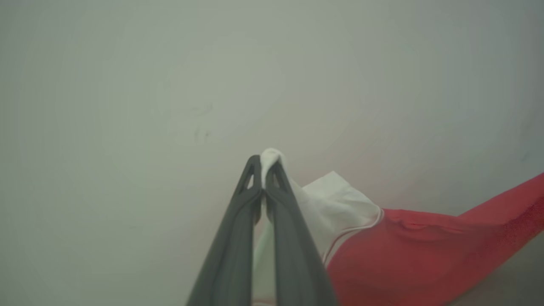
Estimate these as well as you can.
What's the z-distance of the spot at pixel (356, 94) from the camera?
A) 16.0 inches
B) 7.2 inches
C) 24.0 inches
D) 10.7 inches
D
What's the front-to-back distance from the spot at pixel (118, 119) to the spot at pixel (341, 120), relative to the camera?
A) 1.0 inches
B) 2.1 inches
B
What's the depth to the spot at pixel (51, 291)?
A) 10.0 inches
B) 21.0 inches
A
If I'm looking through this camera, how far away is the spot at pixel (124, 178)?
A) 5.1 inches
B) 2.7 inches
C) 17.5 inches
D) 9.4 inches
D
